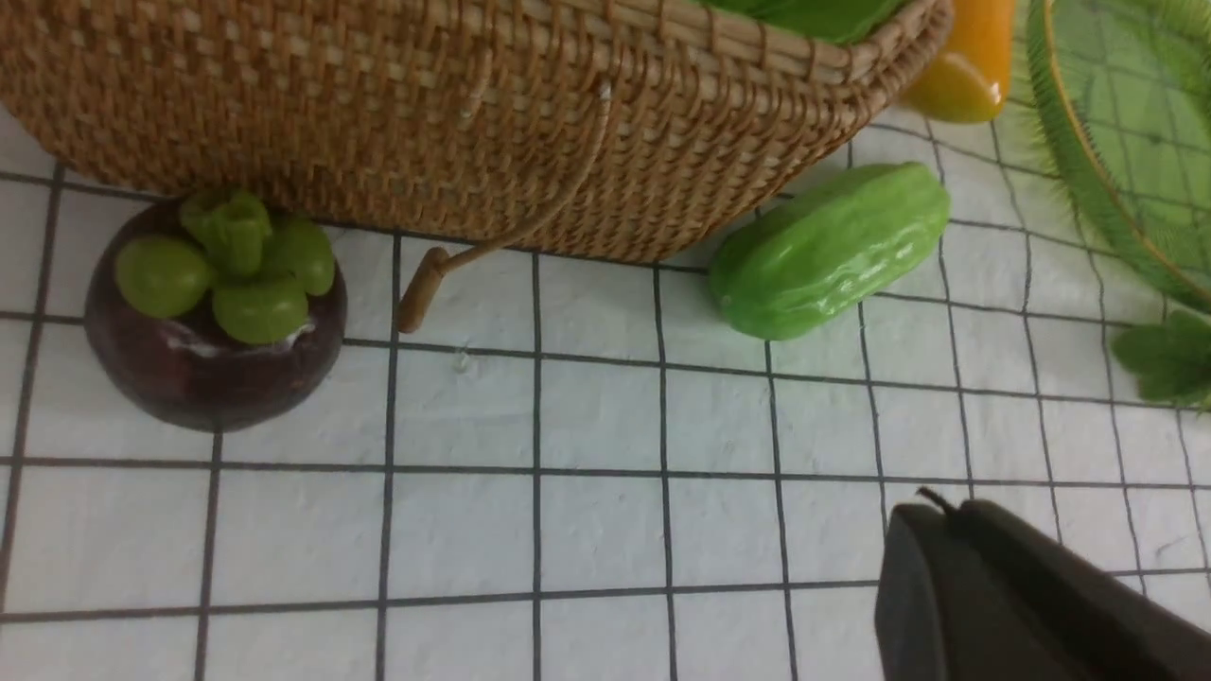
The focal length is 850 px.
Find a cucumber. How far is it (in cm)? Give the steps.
Position in the image: (833, 251)
Edge pixels: (800, 195), (860, 299)
Apparent size = √((860 − 800)² + (299 − 195)²) = 120 px
Real size ≈ 4.6 cm
Depth = focal length × real size ÷ apparent size = 850 × 4.6 ÷ 120 = 32.6 cm
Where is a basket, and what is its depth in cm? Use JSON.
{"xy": [473, 113], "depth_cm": 21.3}
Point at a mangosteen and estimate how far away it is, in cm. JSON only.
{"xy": [212, 311], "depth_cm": 21.1}
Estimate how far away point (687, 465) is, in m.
0.32
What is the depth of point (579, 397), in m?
0.31
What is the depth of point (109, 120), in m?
0.22
